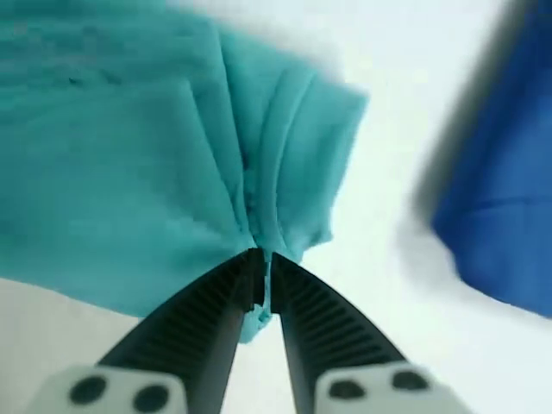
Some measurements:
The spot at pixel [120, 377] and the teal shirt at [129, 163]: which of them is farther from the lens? teal shirt at [129, 163]
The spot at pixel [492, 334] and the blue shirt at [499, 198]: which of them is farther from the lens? spot at pixel [492, 334]
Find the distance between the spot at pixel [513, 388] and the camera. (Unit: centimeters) 18.4
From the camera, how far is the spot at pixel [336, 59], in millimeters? 135
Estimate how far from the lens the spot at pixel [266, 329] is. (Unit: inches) 6.8
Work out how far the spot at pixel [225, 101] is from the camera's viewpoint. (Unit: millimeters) 125
